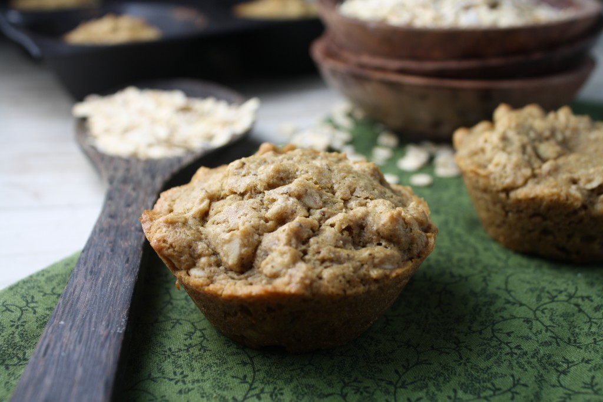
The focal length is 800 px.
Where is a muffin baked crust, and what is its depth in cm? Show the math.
Location: (291, 245)
Edge pixels: (148, 238), (430, 250)
Span in the image = √((430 - 148)² + (250 - 238)²) = 282 px
Physical span ≈ 7.8 cm
Depth = focal length · physical span / span in the image = 800 · 7.8 / 282 = 22.1 cm
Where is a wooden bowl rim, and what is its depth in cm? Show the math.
Location: (446, 83)
Edge pixels: (315, 59), (587, 74)
Span in the image = √((587 - 315)² + (74 - 59)²) = 272 px
Physical span ≈ 10.4 cm
Depth = focal length · physical span / span in the image = 800 · 10.4 / 272 = 30.6 cm
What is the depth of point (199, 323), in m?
0.234
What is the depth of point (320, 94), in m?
0.394
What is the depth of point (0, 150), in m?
0.331
